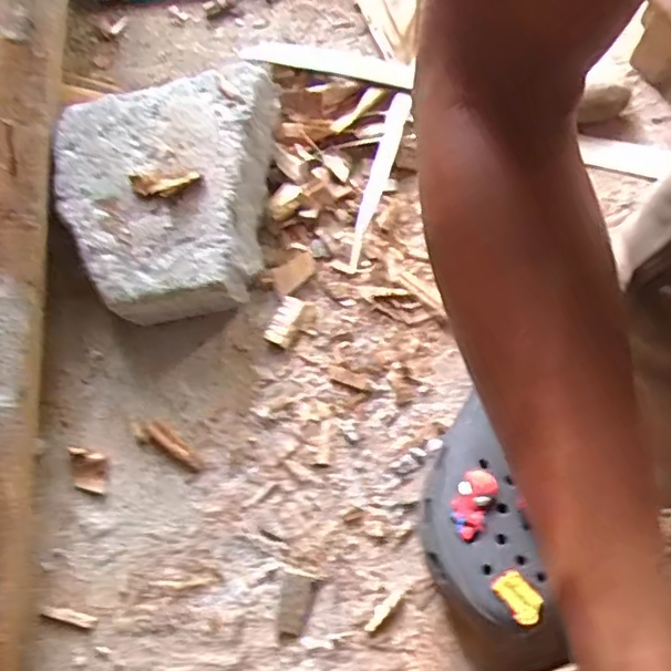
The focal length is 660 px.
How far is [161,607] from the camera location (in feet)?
1.587

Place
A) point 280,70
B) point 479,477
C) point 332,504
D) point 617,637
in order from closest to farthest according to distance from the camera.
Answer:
1. point 617,637
2. point 479,477
3. point 332,504
4. point 280,70

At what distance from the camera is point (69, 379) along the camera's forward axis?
1.811 ft

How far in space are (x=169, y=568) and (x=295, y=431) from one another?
0.137 m

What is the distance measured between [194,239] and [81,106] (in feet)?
0.548

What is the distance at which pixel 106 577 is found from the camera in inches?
19.45

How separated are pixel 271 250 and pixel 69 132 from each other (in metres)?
0.197

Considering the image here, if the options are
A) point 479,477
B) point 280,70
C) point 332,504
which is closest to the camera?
point 479,477

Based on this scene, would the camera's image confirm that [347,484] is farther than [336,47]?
No

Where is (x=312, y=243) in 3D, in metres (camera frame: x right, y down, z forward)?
(-0.020, -0.081, 0.585)

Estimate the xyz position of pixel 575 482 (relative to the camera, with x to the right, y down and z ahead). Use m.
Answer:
(0.091, 0.056, 0.253)

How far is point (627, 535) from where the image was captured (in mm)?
250

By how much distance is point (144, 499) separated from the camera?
515mm

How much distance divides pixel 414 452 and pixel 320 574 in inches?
4.51

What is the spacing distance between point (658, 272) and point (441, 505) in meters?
0.245

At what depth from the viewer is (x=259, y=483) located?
51.5cm

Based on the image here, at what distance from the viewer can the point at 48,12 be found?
0.592 meters

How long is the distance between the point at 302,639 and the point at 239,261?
29.2 centimetres

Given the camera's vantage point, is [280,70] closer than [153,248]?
No

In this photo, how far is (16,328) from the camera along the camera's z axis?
19.63 inches

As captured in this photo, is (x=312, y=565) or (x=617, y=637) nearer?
(x=617, y=637)

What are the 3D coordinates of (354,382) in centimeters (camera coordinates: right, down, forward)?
(1.6, 3.8, 53.9)

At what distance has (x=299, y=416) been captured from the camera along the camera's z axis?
0.532m
